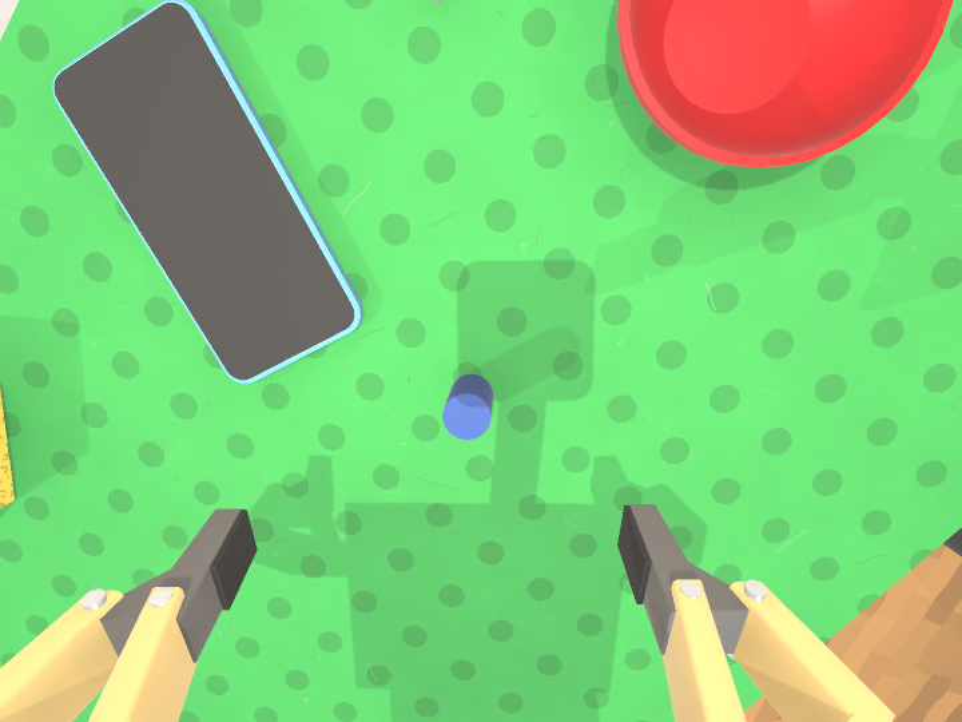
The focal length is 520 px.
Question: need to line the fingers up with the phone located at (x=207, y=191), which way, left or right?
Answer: Left.

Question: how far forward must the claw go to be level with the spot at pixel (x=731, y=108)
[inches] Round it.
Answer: Around 4 inches.

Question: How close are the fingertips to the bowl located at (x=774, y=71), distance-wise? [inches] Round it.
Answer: Around 8 inches.

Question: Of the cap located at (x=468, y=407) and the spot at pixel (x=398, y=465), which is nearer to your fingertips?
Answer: The cap located at (x=468, y=407).

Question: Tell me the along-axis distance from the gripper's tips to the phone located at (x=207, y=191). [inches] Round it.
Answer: Around 4 inches.

